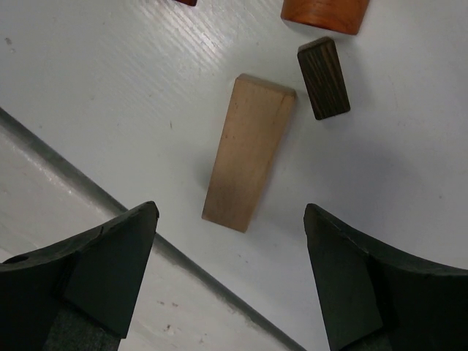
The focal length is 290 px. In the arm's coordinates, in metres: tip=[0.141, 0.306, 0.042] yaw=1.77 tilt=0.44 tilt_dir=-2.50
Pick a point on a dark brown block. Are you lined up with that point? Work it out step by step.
Dark brown block: pixel (323, 78)
Spot straight below the gripper: (237, 190)
Gap right in the image ≈ 0.040 m
Gap up in the image ≈ 0.065 m
Image right, in the arm's axes = (cos(yaw), sin(yaw)) = (cos(1.77), sin(1.77)) = (-0.198, 0.980)
Image up, in the arm's axes = (-sin(yaw), cos(yaw)) = (-0.980, -0.198)
Move = gap right × image right + gap up × image up = 0.040 × (-0.198, 0.980) + 0.065 × (-0.980, -0.198) = (-0.072, 0.026) m
Target = tip + move = (0.141, 0.306) + (-0.072, 0.026) = (0.069, 0.332) m
Distance to move = √((-0.072)² + 0.026²) = 0.077 m
Lined up (within 0.02 m)? 0.077 ≥ 0.02, so no
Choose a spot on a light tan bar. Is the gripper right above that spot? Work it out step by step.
Light tan bar: pixel (248, 152)
Spot straight below the gripper: (237, 190)
Gap right in the image ≈ 0.006 m
Gap up in the image ≈ 0.024 m
Image right, in the arm's axes = (cos(yaw), sin(yaw)) = (cos(1.77), sin(1.77)) = (-0.198, 0.980)
Image up, in the arm's axes = (-sin(yaw), cos(yaw)) = (-0.980, -0.198)
Move = gap right × image right + gap up × image up = 0.006 × (-0.198, 0.980) + 0.024 × (-0.980, -0.198) = (-0.025, 0.001) m
Target = tip + move = (0.141, 0.306) + (-0.025, 0.001) = (0.116, 0.307) m
Distance to move = √((-0.025)² + 0.001²) = 0.025 m
Lined up (within 0.02 m)? 0.025 ≥ 0.02, so no
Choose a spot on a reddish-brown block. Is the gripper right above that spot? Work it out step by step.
Reddish-brown block: pixel (324, 12)
Spot straight below the gripper: (237, 190)
Gap right in the image ≈ 0.038 m
Gap up in the image ≈ 0.090 m
Image right, in the arm's axes = (cos(yaw), sin(yaw)) = (cos(1.77), sin(1.77)) = (-0.198, 0.980)
Image up, in the arm's axes = (-sin(yaw), cos(yaw)) = (-0.980, -0.198)
Move = gap right × image right + gap up × image up = 0.038 × (-0.198, 0.980) + 0.090 × (-0.980, -0.198) = (-0.096, 0.019) m
Target = tip + move = (0.141, 0.306) + (-0.096, 0.019) = (0.045, 0.325) m
Distance to move = √((-0.096)² + 0.019²) = 0.098 m
Lined up (within 0.02 m)? 0.098 ≥ 0.02, so no
